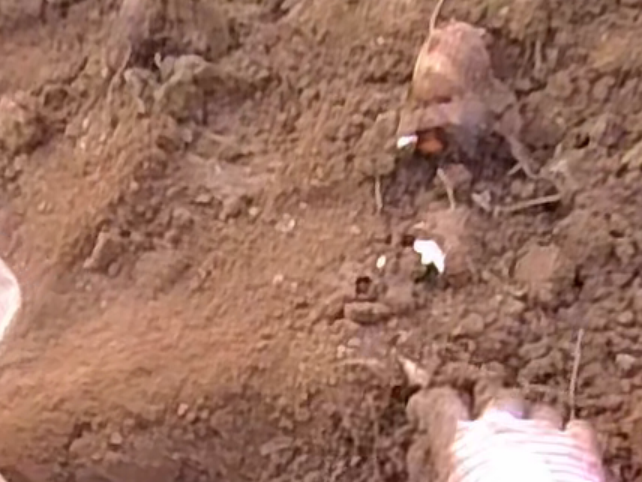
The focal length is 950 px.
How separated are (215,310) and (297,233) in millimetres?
78

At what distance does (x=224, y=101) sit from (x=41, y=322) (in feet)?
0.72

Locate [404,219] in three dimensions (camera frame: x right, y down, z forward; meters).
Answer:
(0.057, -0.014, 0.646)

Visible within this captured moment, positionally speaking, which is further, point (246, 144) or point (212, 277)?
point (246, 144)

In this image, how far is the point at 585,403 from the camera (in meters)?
0.58

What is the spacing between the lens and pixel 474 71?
65.7 centimetres

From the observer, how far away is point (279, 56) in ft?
2.44

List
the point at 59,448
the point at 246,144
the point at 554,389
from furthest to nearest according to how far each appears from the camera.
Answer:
the point at 246,144, the point at 554,389, the point at 59,448

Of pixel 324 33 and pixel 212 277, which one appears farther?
pixel 324 33

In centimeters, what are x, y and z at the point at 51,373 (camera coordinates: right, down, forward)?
(-16.8, 8.3, 58.8)

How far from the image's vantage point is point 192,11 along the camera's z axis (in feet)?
2.48

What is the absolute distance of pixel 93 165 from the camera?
770mm

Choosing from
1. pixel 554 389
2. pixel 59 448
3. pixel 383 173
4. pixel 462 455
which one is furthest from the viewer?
pixel 383 173

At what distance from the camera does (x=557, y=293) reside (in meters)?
0.60

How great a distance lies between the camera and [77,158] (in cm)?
78.5

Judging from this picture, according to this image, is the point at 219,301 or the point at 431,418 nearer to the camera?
the point at 431,418

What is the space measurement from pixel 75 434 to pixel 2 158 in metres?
0.34

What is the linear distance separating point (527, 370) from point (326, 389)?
13.0 centimetres

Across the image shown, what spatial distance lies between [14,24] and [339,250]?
42.2 centimetres

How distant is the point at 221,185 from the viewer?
69.1 cm

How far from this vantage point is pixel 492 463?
46.1 centimetres

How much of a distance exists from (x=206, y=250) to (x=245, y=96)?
13.9 centimetres

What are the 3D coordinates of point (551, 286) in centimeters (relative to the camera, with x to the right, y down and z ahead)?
(14.7, 2.9, 60.2)
